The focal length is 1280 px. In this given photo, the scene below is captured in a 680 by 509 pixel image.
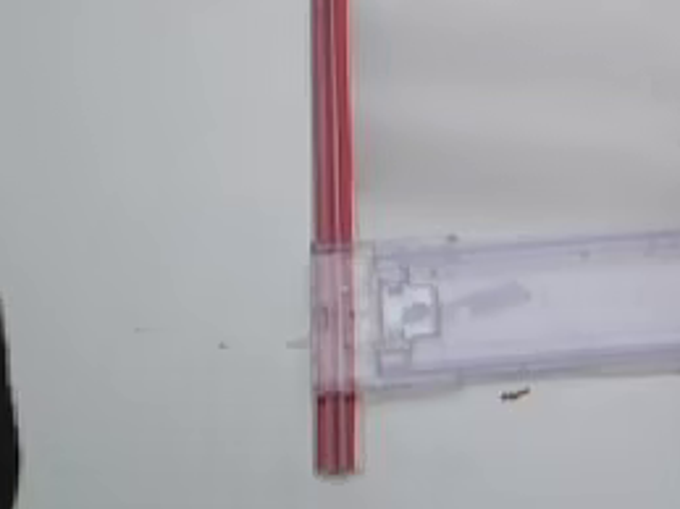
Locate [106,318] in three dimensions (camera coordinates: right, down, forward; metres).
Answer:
(-0.060, 0.016, 0.349)

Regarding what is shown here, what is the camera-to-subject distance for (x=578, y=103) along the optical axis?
35.2cm

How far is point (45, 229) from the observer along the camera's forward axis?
36.0 cm

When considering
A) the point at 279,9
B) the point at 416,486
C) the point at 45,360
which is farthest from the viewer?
the point at 279,9

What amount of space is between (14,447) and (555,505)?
210 mm

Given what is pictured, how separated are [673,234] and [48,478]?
169 millimetres

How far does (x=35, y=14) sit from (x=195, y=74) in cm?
5.3

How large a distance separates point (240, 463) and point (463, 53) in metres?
0.13

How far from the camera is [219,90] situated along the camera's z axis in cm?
36.8

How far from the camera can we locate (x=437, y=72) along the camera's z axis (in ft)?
1.19

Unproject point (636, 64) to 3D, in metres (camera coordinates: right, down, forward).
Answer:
(0.084, -0.053, 0.355)

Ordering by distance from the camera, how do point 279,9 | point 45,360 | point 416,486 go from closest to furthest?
point 416,486
point 45,360
point 279,9

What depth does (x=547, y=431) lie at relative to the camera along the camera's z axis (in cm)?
32.4

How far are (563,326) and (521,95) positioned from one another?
6.7 cm

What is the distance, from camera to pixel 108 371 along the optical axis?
0.34 metres

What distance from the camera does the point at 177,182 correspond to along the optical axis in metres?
0.36

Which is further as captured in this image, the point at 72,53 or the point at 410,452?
the point at 72,53

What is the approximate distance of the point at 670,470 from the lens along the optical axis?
0.32 m

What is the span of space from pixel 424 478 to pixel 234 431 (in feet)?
0.16

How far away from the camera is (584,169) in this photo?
345 millimetres

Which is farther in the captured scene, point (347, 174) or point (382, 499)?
point (347, 174)

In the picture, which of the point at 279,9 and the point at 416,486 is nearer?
the point at 416,486

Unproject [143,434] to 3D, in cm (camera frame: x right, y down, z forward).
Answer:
(-4.8, 4.4, 33.8)
